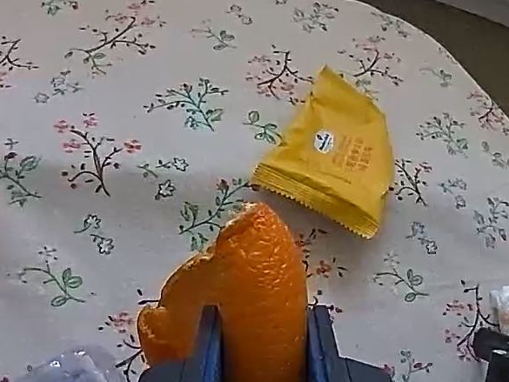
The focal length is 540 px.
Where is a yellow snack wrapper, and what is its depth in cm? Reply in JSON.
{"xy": [334, 160], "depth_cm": 33.3}
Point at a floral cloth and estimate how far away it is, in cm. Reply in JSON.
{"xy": [58, 129], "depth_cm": 29.8}
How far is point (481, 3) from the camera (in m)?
1.035
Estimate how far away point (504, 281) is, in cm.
33.8
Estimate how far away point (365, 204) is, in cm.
30.1
